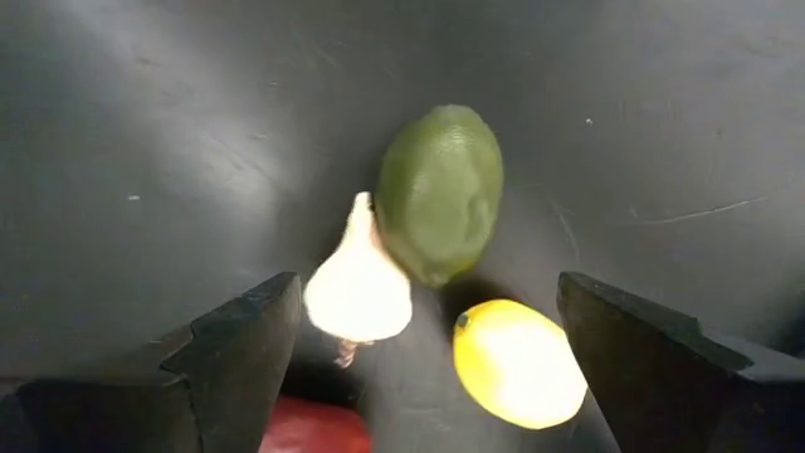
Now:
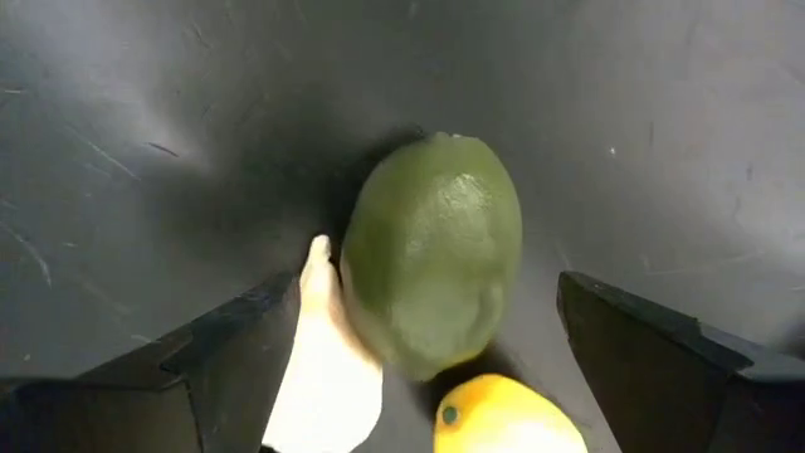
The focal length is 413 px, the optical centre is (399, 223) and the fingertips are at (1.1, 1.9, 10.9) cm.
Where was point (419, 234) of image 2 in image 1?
[424, 169]
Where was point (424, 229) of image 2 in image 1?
[427, 166]
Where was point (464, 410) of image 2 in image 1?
[474, 317]
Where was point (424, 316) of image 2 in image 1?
[432, 228]
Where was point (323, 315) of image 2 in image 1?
[366, 242]
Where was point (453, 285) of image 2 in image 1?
[450, 205]
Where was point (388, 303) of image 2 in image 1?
[405, 220]
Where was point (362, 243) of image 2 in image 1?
[387, 183]
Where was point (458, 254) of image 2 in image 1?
[452, 182]
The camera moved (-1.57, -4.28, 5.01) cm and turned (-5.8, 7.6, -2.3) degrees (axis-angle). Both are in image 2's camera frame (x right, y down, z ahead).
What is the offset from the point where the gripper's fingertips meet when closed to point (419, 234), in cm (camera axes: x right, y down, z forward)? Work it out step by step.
In image 1: (424, 169)
Lens distortion: small
Corrected for the turn = (424, 169) rotated by (5.8, -7.6, 2.3) degrees = (372, 126)
Disparity in y = 126 - 234 = -108 px
Pixels from centre = 126 - 223 = -97 px
Depth = (focal length × move down - pixels from centre × move ahead) / disparity = (413 × (-4.28) - (-97) × 5.01) / (-108) = (-1767.64 - (-485.97)) / (-108) = -1281.67 / (-108) = 11.9 cm
Right of the camera = (x - centre x) × depth / focal length = (419 - 399) × 11.9 / 413 = 0.6 cm
Down from the camera = (y - centre y) × depth / focal length = (234 - 223) × 11.9 / 413 = 0.3 cm
From the fingertips = (right, down, depth) - fingertips = (0.6, 0.3, 11.9) - (1.1, 1.9, 10.9) = (-0.5, -1.6, 1.0) cm
Between the fingers? maybe
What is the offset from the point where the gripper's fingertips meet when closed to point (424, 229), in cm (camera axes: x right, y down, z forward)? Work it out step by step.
In image 1: (427, 166)
Lens distortion: small
Corrected for the turn = (427, 166) rotated by (5.8, -7.6, 2.3) degrees = (375, 123)
Disparity in y = 123 - 229 = -106 px
Pixels from centre = 123 - 223 = -100 px
Depth = (focal length × move down - pixels from centre × move ahead) / disparity = (413 × (-4.28) - (-100) × 5.01) / (-106) = (-1767.64 - (-501)) / (-106) = -1266.64 / (-106) = 11.9 cm
Right of the camera = (x - centre x) × depth / focal length = (424 - 399) × 11.9 / 413 = 0.7 cm
Down from the camera = (y - centre y) × depth / focal length = (229 - 223) × 11.9 / 413 = 0.2 cm
From the fingertips = (right, down, depth) - fingertips = (0.7, 0.2, 11.9) - (1.1, 1.9, 10.9) = (-0.4, -1.7, 1.0) cm
Between the fingers? no
